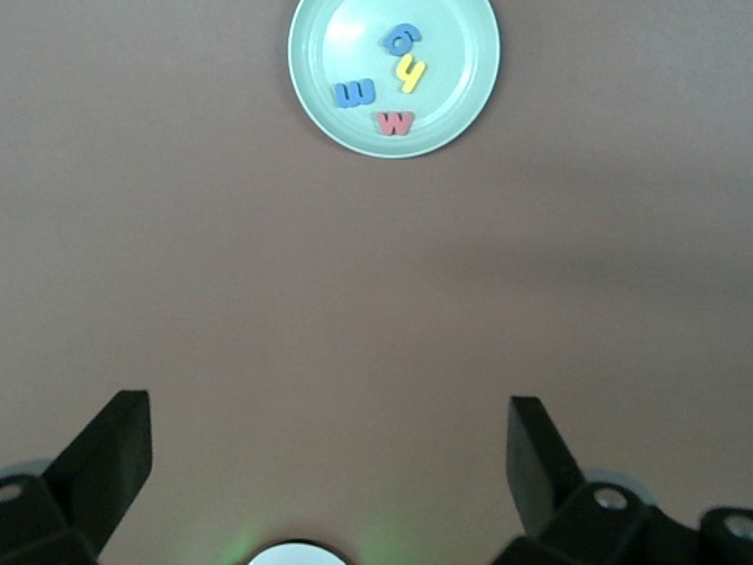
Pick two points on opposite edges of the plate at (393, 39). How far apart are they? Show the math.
Actual size ≈ 19.9 cm
Edge pixels: (288, 50), (498, 50)
Apparent size = 498 - 288 = 210 px
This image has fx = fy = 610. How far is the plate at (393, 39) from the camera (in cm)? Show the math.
Depth = focal length · actual size / apparent size = 610 · 19.9 / 210 = 57.8 cm
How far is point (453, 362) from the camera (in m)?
0.660
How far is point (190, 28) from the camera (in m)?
0.600
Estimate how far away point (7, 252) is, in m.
0.658
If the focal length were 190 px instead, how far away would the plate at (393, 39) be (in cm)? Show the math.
Depth = focal length · actual size / apparent size = 190 · 19.9 / 210 = 18.0 cm
